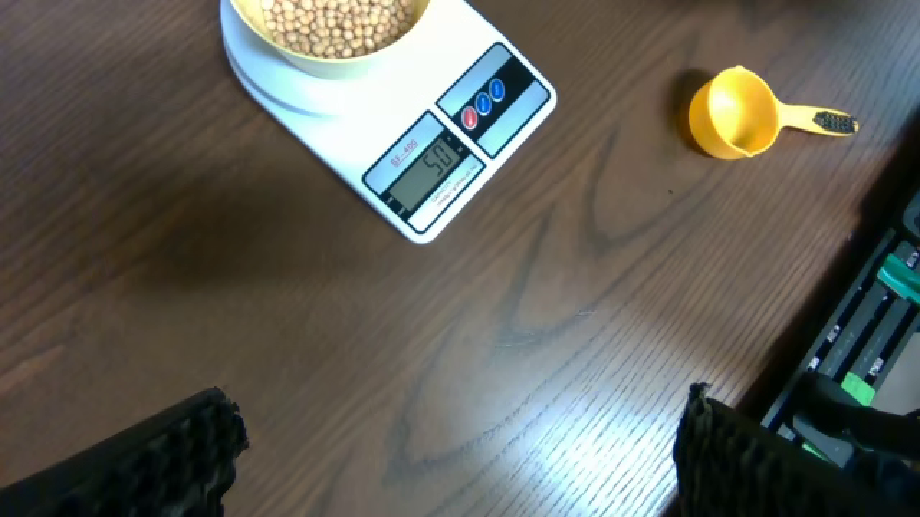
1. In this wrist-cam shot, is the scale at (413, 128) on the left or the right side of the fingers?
left
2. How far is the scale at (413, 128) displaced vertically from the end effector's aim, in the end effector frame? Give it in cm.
up by 1.3 centimeters
